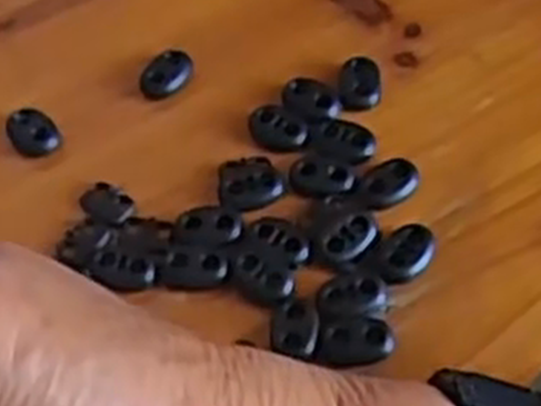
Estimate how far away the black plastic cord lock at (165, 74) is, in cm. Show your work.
Endpoints: (140, 74), (192, 73)
True size ≈ 1.9 cm
Size in pixels = √((192 − 140)² + (74 − 73)²) = 52 px
Focal length ≈ 1120 px
Depth = focal length × true size / size in pixels = 1120 × 1.9 / 52 = 40.9 cm
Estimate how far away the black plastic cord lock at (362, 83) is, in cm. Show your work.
Endpoints: (359, 56), (359, 111)
True size ≈ 1.9 cm
Size in pixels = 111 − 56 = 55 px
Depth = focal length × true size / size in pixels = 1120 × 1.9 / 55 = 38.7 cm
